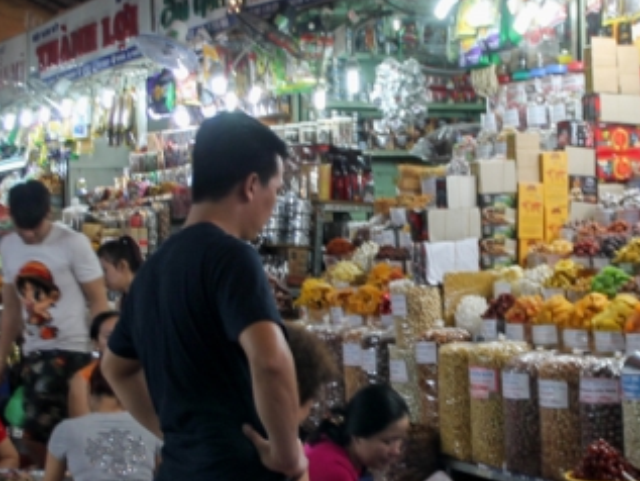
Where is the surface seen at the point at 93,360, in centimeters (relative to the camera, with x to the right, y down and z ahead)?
(-102, 55, 624)

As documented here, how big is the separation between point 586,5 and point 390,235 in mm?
2017

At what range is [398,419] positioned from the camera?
387 centimetres

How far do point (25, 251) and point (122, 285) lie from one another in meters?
0.69

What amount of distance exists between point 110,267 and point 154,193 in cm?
353

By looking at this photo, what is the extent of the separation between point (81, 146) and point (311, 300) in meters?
8.31

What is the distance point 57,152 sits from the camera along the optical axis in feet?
47.6

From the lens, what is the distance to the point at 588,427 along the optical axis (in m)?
4.29

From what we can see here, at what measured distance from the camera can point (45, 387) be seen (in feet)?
20.6

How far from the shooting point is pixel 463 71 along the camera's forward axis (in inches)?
367

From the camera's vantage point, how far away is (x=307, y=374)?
3409mm

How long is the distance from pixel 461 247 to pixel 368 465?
2.97 metres

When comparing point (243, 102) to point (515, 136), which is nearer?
point (515, 136)

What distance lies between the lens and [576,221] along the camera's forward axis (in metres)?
7.23

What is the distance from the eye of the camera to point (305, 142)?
31.5 feet

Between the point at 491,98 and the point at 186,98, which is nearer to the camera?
the point at 491,98

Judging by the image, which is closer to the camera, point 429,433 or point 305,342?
point 305,342

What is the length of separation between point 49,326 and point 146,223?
3516 mm

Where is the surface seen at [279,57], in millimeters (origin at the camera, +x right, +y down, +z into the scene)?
(-287, -1327, 9902)

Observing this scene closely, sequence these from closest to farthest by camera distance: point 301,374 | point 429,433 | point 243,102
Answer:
point 301,374
point 429,433
point 243,102

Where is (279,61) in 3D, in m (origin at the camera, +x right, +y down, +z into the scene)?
(-0.29, -1.30, 9.93)

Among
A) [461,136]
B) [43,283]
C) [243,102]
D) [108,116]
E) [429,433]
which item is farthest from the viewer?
[108,116]

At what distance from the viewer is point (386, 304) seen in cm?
610
